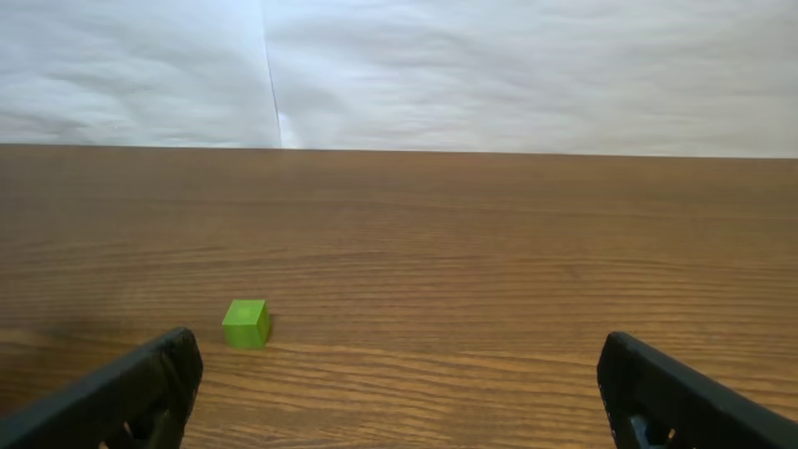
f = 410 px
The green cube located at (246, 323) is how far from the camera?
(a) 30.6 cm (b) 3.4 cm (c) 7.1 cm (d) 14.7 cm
a
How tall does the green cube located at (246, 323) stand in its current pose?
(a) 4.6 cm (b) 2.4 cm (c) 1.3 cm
b
